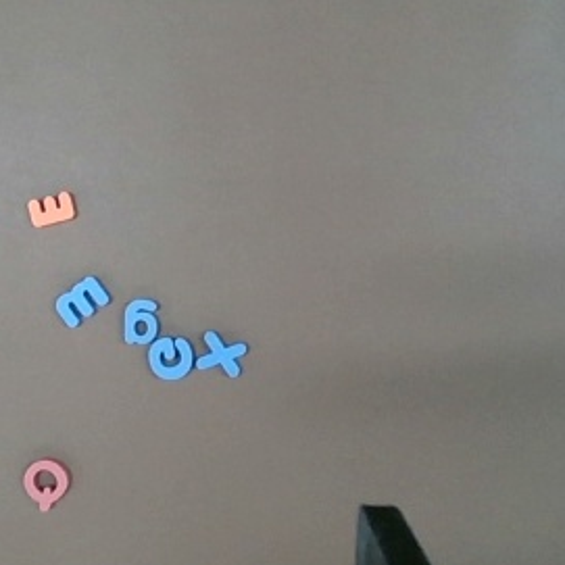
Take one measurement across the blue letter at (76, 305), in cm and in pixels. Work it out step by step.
Physical span ≈ 3.9 cm
Edge pixels: (60, 317), (102, 286)
Span in the image = √((102 − 60)² + (317 − 286)²) = 52 px
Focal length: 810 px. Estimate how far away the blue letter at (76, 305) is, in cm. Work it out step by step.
Depth = focal length × physical span ÷ span in the image = 810 × 3.9 ÷ 52 = 60.8 cm
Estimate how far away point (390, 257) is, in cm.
58.8
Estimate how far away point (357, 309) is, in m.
0.590
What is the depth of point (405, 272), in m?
0.587
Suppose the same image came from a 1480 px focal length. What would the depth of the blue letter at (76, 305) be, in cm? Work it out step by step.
Depth = focal length × physical span ÷ span in the image = 1480 × 3.9 ÷ 52 = 111.0 cm
